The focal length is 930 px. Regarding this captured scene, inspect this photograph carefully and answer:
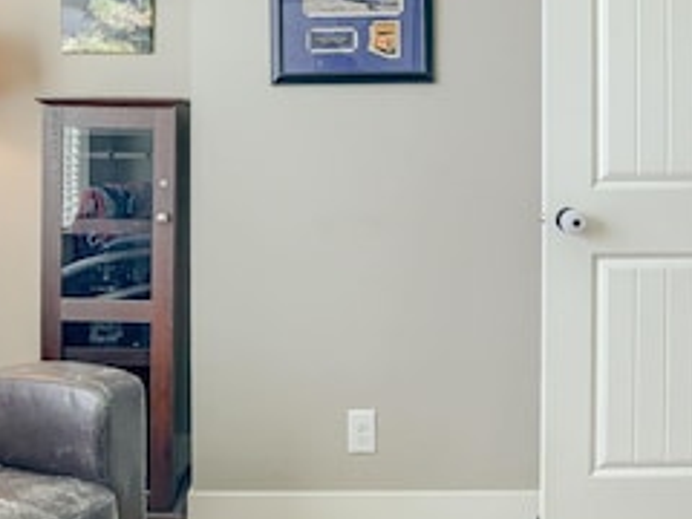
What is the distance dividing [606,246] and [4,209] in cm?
193

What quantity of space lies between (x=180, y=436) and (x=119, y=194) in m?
0.82

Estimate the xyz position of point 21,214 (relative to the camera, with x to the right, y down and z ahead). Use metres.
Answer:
(-1.09, -0.16, 3.09)

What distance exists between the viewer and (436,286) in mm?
2687

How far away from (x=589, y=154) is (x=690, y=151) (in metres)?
0.27

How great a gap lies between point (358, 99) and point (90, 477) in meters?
1.24

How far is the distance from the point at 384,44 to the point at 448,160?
376 millimetres

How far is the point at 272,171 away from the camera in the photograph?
2642 mm

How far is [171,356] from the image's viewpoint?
2759mm

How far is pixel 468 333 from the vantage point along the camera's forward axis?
2.71m

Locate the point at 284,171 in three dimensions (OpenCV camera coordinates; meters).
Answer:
(-0.18, -0.26, 2.64)

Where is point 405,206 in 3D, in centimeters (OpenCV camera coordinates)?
(17, -16, 266)

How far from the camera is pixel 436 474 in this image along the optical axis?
109 inches

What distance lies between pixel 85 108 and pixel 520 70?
4.18 feet

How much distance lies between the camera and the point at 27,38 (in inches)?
118

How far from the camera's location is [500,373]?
273 centimetres

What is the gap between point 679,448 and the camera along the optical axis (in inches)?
103

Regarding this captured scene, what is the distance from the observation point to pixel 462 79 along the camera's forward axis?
2.61 metres
